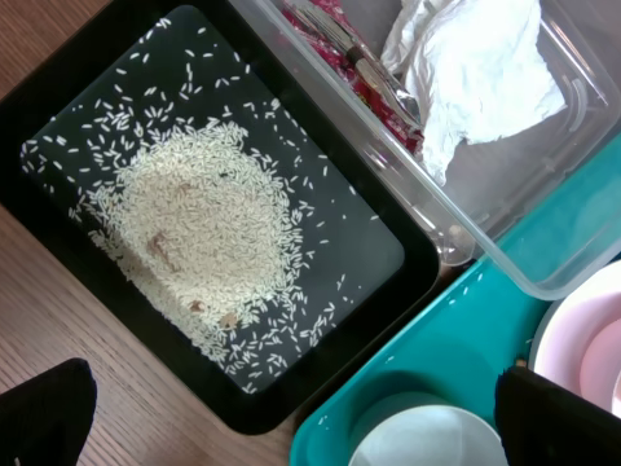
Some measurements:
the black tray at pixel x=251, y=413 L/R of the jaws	Left.
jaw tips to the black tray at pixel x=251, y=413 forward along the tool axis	15.4 cm.
